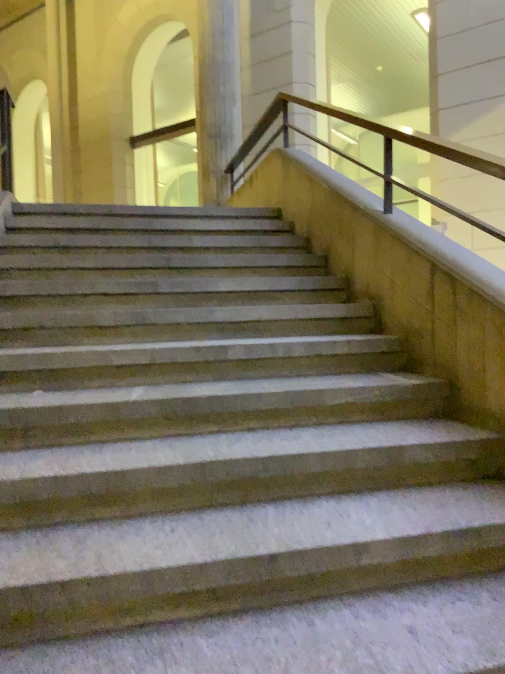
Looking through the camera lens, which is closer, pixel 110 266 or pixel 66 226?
pixel 110 266

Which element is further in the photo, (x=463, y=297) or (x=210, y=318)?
(x=210, y=318)

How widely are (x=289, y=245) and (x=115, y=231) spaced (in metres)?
1.14

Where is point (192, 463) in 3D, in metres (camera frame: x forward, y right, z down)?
(1.66, -0.18, 0.40)

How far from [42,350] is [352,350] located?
53.0 inches

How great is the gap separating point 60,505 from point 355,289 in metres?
1.94

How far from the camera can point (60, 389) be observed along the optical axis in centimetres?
205

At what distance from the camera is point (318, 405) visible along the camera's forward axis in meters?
2.14

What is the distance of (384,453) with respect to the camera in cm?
183

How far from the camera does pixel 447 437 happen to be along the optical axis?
1.92 meters

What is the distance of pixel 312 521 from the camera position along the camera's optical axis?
1552 mm

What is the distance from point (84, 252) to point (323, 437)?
2.00 m

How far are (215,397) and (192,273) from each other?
1207 mm

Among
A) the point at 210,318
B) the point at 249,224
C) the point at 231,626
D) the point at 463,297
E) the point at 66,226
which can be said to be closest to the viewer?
the point at 231,626

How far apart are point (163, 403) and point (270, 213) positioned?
102 inches

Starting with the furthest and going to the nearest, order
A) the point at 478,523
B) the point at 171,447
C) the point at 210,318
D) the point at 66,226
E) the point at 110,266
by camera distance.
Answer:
the point at 66,226 > the point at 110,266 > the point at 210,318 > the point at 171,447 > the point at 478,523

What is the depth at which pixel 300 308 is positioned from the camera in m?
2.81

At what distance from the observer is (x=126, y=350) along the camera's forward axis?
2.32 m

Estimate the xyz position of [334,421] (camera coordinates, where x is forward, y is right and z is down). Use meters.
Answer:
(2.09, 0.31, 0.34)

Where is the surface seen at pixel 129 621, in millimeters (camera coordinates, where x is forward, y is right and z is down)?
(1333, -293, 696)

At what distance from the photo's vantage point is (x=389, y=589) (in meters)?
1.46

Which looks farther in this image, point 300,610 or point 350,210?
point 350,210

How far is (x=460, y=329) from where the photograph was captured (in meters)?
2.13
